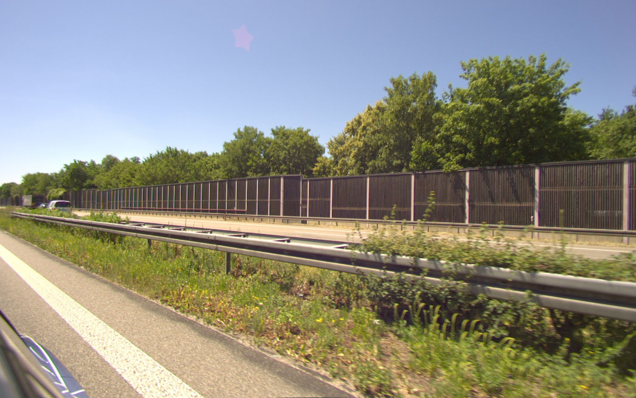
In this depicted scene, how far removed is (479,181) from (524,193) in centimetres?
272

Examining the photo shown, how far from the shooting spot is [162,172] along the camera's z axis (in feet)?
201

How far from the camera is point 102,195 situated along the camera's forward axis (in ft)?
247

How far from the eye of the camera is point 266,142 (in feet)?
142

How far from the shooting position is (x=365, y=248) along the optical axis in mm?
11505

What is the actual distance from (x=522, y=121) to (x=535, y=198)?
15.8 feet

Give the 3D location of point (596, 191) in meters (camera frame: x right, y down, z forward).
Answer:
(15.54, -0.31, 18.14)

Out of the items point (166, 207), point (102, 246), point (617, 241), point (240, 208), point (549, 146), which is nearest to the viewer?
point (102, 246)

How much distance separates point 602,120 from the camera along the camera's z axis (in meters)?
23.7

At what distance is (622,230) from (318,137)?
32.1 m

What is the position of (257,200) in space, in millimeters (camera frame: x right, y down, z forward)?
(-6209, 308, 36660)

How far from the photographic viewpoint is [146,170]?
60717mm

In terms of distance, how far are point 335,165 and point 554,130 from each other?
1960 centimetres

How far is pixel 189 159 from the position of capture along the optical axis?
66.8 metres

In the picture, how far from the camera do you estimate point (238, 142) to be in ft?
139

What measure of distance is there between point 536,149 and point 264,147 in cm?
3032

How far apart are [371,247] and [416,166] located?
15430mm

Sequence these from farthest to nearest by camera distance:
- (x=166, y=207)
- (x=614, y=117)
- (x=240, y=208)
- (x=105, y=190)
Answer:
(x=105, y=190) → (x=166, y=207) → (x=240, y=208) → (x=614, y=117)

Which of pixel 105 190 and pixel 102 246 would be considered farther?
pixel 105 190

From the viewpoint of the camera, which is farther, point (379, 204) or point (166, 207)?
point (166, 207)

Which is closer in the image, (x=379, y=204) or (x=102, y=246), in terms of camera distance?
(x=102, y=246)

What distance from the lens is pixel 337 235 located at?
17.4 metres

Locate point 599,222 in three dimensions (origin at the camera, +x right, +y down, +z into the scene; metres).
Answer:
(15.64, 1.31, 18.05)
